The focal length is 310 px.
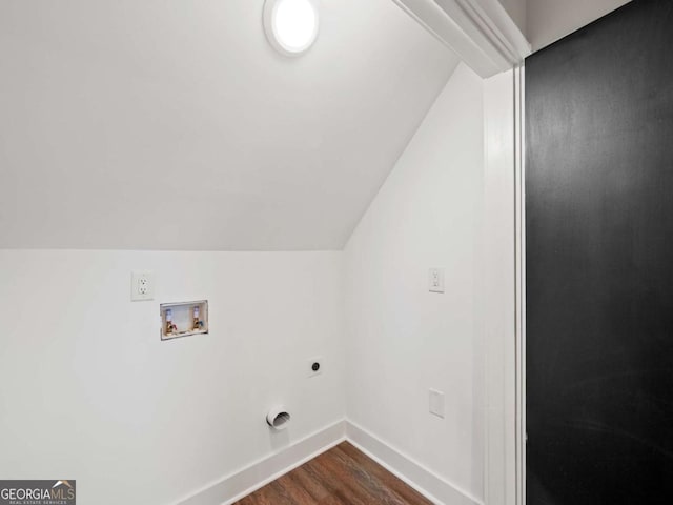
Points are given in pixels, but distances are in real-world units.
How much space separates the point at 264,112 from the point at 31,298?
1.10 metres

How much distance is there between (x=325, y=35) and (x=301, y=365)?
1693 mm

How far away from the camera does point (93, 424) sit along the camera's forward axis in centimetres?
125

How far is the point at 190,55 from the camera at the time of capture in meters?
1.00

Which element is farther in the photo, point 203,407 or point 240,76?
point 203,407

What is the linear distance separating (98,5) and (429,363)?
72.5 inches

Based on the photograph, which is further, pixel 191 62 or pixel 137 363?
pixel 137 363

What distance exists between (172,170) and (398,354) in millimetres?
1451

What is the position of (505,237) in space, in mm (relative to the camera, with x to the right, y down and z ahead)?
(611, -55, 1132)

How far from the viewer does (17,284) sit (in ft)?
3.64

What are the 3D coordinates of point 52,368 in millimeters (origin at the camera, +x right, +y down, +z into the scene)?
(-1063, 434, 1169)

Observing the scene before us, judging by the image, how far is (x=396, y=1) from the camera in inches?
31.2

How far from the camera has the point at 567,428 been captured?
0.96m

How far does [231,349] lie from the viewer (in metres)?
1.63

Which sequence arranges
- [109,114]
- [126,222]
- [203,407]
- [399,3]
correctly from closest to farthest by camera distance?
[399,3] < [109,114] < [126,222] < [203,407]

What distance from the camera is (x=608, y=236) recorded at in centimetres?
88

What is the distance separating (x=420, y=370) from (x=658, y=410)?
3.22ft

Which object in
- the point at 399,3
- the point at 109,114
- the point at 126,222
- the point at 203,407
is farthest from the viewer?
the point at 203,407

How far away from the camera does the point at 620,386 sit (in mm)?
856

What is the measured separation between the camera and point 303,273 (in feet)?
6.34

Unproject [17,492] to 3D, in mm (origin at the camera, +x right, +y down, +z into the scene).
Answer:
(-1155, 870, 1132)

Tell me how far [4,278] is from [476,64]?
1807mm
